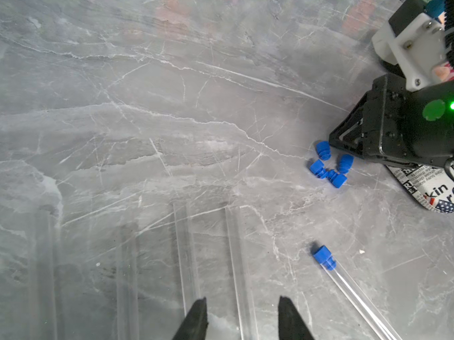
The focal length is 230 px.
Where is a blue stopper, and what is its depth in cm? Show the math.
Location: (322, 255)
Endpoints: (318, 250), (335, 268)
Apparent span = sqrt((335 - 318)^2 + (268 - 250)^2) = 25 px
True span ≈ 2.3 cm
Depth = focal length * true span / apparent span = 230 * 2.3 / 25 = 21.2 cm
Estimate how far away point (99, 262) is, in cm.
19.3
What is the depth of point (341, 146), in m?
0.271
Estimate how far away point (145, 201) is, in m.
0.223
